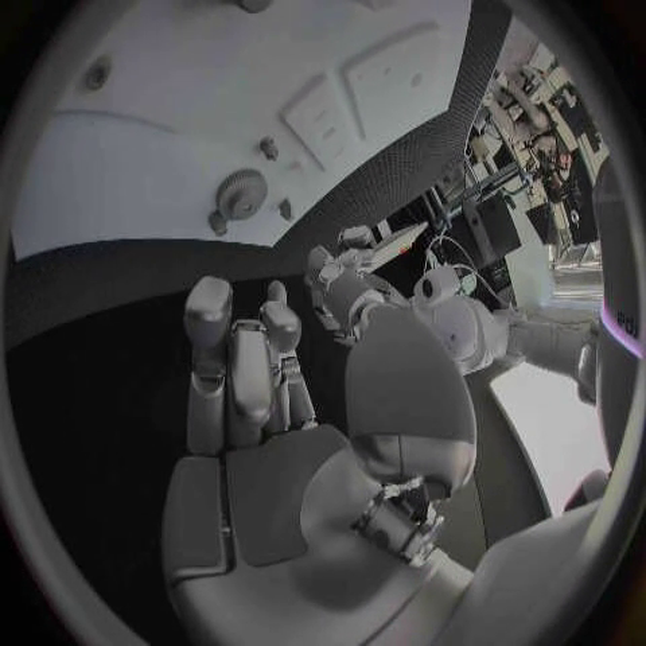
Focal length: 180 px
Query: Find which of the small round toothed gear at pixel (242, 195) and pixel (206, 257) lies farther from the camera.
Result: The farther one is pixel (206, 257).
Query: I'm wondering how far pixel (272, 150) is from the small round toothed gear at pixel (242, 195). Report lengths in millimeters.
Result: ~52 mm
Query: Depth estimate for pixel (175, 267), please. Report lengths in millimeters.
Result: 215 mm, roughly.
Query: What's the 3D distance pixel (206, 257) to pixel (202, 246)? Report lengths in millimeters.
Result: Straight line: 31 mm.
